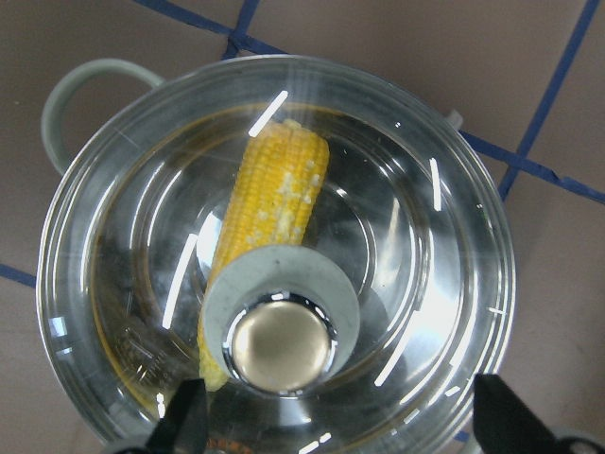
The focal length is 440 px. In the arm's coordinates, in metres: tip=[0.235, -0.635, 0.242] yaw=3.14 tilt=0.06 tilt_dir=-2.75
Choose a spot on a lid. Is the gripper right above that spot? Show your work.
Lid: at (406, 219)
Where the gripper would land: (332, 370)
Gap right in the picture ≈ 0.065 m
Gap up in the picture ≈ 0.048 m
Picture right, in the arm's axes = (cos(yaw), sin(yaw)) = (cos(3.14), sin(3.14)) = (-1.000, 0.002)
Picture up, in the arm's axes = (-sin(yaw), cos(yaw)) = (-0.002, -1.000)
Move = gap right × picture right + gap up × picture up = 0.065 × (-1.000, 0.002) + 0.048 × (-0.002, -1.000) = (-0.065, -0.048) m
New position = tip + move = (0.235, -0.635) + (-0.065, -0.048) = (0.170, -0.683) m
Distance to move = √((-0.065)² + (-0.048)²) = 0.081 m
Lined up (within 0.02 m)? 0.081 ≥ 0.02, so no
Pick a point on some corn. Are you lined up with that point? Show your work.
Corn: at (285, 165)
Where the gripper would land: (332, 370)
Gap right in the picture ≈ -0.016 m
Gap up in the picture ≈ 0.085 m
Picture right, in the arm's axes = (cos(yaw), sin(yaw)) = (cos(3.14), sin(3.14)) = (-1.000, 0.002)
Picture up, in the arm's axes = (-sin(yaw), cos(yaw)) = (-0.002, -1.000)
Move = gap right × picture right + gap up × picture up = -0.016 × (-1.000, 0.002) + 0.085 × (-0.002, -1.000) = (0.016, -0.085) m
New position = tip + move = (0.235, -0.635) + (0.016, -0.085) = (0.251, -0.720) m
Distance to move = √(0.016² + (-0.085)²) = 0.086 m
Lined up (within 0.02 m)? 0.086 ≥ 0.02, so no
